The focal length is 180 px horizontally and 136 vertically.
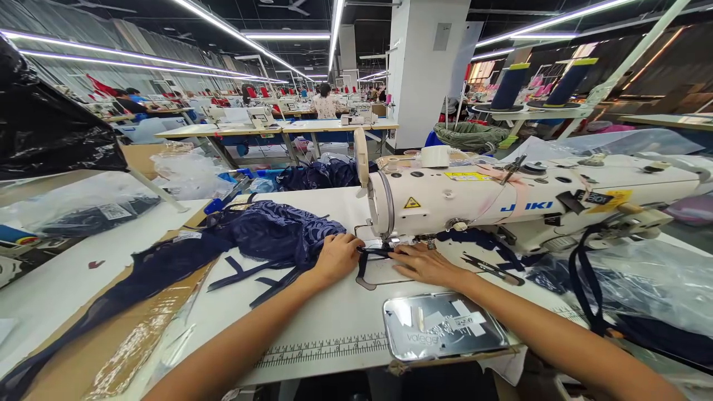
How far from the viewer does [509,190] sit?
0.219m

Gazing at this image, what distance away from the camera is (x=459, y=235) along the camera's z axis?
1.404ft

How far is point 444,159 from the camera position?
259mm

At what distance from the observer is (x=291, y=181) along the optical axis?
78.0cm

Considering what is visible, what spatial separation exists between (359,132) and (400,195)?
131 mm

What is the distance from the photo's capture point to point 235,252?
390mm

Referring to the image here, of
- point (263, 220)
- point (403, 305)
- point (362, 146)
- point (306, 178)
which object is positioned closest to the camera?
point (362, 146)

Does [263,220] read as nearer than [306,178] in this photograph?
Yes

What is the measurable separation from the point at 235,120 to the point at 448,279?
2322 millimetres

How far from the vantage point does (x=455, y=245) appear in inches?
15.78

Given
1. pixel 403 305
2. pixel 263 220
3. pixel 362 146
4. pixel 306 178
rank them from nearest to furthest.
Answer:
pixel 362 146 → pixel 403 305 → pixel 263 220 → pixel 306 178

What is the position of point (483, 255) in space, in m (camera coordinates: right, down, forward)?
(0.252, 0.155, 0.376)

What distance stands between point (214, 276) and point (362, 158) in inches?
16.48

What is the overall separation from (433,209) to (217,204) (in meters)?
0.741

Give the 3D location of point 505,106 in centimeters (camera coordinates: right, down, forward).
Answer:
(35.2, -31.5, 44.2)

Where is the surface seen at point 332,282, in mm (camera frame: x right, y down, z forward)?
(-54, 179, 291)

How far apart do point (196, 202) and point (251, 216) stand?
0.305m

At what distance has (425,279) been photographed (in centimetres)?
30.5

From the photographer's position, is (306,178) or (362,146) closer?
(362,146)

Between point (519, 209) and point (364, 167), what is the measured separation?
215mm

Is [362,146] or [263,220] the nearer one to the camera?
[362,146]

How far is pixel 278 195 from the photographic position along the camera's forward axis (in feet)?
1.960

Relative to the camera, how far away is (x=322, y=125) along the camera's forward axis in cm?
179.9
